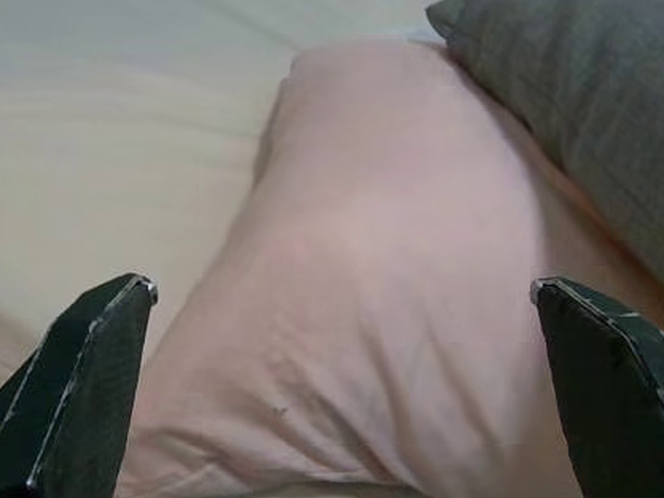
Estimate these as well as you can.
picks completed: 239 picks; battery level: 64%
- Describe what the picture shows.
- A pale pink pillow lies on a cream-coloured fabric surface beside a grey cushion, with two dark gripper fingers at the lower left and right edges.
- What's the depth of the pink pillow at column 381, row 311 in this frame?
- From the viewpoint of this photo, the pink pillow at column 381, row 311 is 27.7cm away.
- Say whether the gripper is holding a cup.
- No, it isn't.
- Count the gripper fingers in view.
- Two.
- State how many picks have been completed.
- 239 picks have been completed.
